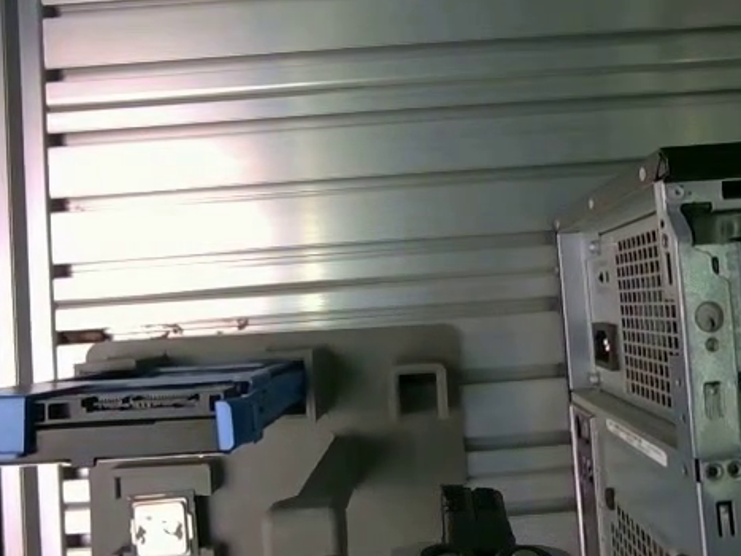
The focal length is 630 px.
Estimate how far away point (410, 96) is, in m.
0.380
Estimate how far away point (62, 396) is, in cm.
22.1
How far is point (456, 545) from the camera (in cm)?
11.6
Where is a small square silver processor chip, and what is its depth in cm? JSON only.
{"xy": [161, 520], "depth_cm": 34.7}
